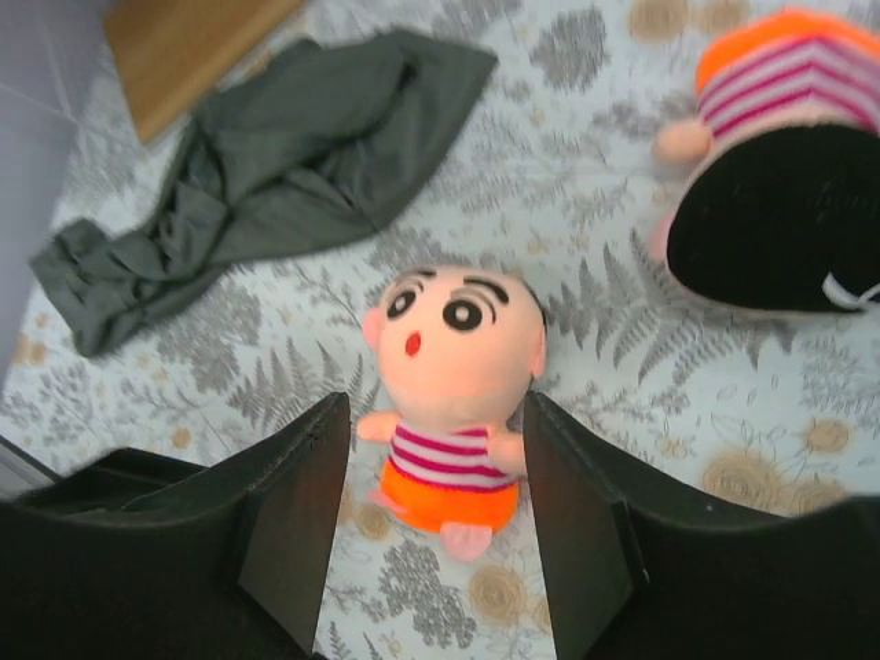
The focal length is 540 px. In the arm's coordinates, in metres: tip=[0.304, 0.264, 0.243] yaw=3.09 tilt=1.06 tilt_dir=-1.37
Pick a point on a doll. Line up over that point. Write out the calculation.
Doll: pixel (457, 336)
Where the gripper would land: (582, 407)
Gap right in the image ≈ -0.051 m
Gap up in the image ≈ 0.038 m
Image right, in the arm's axes = (cos(yaw), sin(yaw)) = (cos(3.09), sin(3.09)) = (-0.999, 0.052)
Image up, in the arm's axes = (-sin(yaw), cos(yaw)) = (-0.052, -0.999)
Move = gap right × image right + gap up × image up = -0.051 × (-0.999, 0.052) + 0.038 × (-0.052, -0.999) = (0.049, -0.041) m
New position = tip + move = (0.304, 0.264) + (0.049, -0.041) = (0.353, 0.223) m
Length of the move = √(0.049² + (-0.041)²) = 0.064 m
Already lined up (within 0.02 m)? 0.064 ≥ 0.02, so no
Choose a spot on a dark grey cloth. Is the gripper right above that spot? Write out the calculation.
Dark grey cloth: pixel (300, 161)
Where the gripper would land: (582, 407)
Gap right in the image ≈ -0.218 m
Gap up in the image ≈ 0.201 m
Image right, in the arm's axes = (cos(yaw), sin(yaw)) = (cos(3.09), sin(3.09)) = (-0.999, 0.052)
Image up, in the arm's axes = (-sin(yaw), cos(yaw)) = (-0.052, -0.999)
Move = gap right × image right + gap up × image up = -0.218 × (-0.999, 0.052) + 0.201 × (-0.052, -0.999) = (0.207, -0.212) m
New position = tip + move = (0.304, 0.264) + (0.207, -0.212) = (0.511, 0.052) m
Length of the move = √(0.207² + (-0.212)²) = 0.296 m
Lined up (within 0.02 m)? 0.296 ≥ 0.02, so no
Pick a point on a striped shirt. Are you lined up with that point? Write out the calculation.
Striped shirt: pixel (435, 459)
Where the gripper would land: (582, 407)
Gap right in the image ≈ -0.074 m
Gap up in the image ≈ -0.031 m
Image right, in the arm's axes = (cos(yaw), sin(yaw)) = (cos(3.09), sin(3.09)) = (-0.999, 0.052)
Image up, in the arm's axes = (-sin(yaw), cos(yaw)) = (-0.052, -0.999)
Move = gap right × image right + gap up × image up = -0.074 × (-0.999, 0.052) + (-0.031) × (-0.052, -0.999) = (0.076, 0.027) m
New position = tip + move = (0.304, 0.264) + (0.076, 0.027) = (0.380, 0.291) m
Length of the move = √(0.076² + 0.027²) = 0.081 m
Lined up (within 0.02 m)? 0.081 ≥ 0.02, so no
